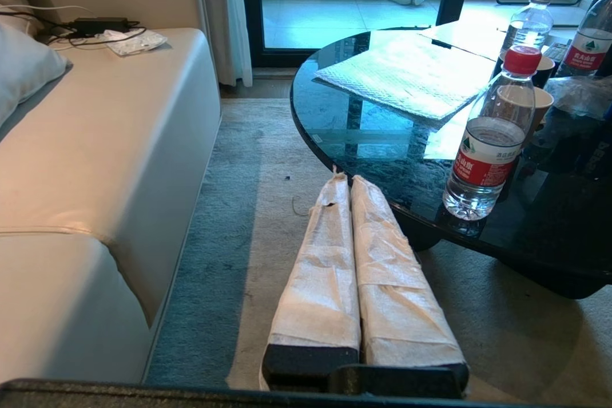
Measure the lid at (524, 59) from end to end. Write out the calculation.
Actual size ≈ 3.3 cm
Endpoints: (505, 57), (539, 62)
Size in pixels = sqrt((539 - 505)^2 + (62 - 57)^2) = 34 px
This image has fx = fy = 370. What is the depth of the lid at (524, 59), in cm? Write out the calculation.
Distance = focal length * actual size / size in pixels = 370 * 3.3 / 34 = 35.9 cm
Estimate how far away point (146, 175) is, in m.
0.61
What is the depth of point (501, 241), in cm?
46.4
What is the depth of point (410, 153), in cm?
60.4
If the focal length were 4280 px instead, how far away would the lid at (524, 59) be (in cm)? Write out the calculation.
Distance = focal length * actual size / size in pixels = 4280 * 3.3 / 34 = 415.4 cm
